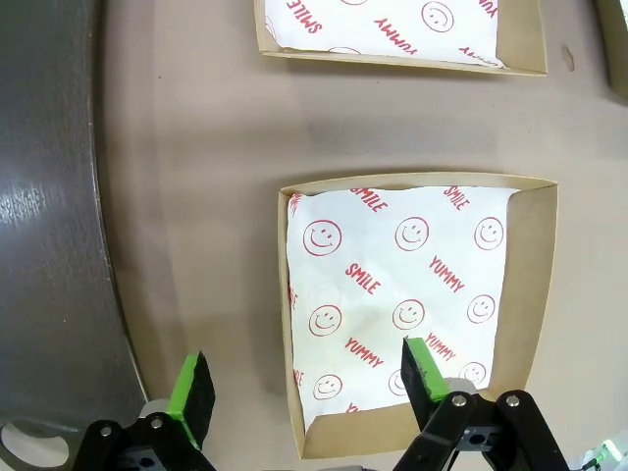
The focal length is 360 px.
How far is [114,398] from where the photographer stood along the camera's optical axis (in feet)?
0.59

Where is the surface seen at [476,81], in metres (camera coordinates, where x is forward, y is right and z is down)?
(0.155, 0.082, -0.080)

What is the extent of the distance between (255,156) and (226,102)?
0.095 ft

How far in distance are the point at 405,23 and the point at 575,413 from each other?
0.32m

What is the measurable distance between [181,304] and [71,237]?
70 millimetres

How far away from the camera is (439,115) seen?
0.16 metres

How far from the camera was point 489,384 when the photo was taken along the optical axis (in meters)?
0.20

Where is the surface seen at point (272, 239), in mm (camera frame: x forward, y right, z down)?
(168, -20, 0)

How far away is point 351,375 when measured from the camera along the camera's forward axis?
0.618 ft

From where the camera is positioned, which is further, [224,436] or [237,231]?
[224,436]

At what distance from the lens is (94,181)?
0.490ft

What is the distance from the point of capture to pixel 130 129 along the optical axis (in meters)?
0.15

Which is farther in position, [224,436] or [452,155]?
[224,436]

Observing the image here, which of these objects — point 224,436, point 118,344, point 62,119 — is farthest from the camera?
point 224,436

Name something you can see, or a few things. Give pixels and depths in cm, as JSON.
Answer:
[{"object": "bare table", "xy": [195, 195], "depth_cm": 16.0}]

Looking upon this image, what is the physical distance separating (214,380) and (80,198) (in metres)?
0.12

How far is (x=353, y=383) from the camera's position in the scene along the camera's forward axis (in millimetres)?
190

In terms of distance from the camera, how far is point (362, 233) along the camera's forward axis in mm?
169
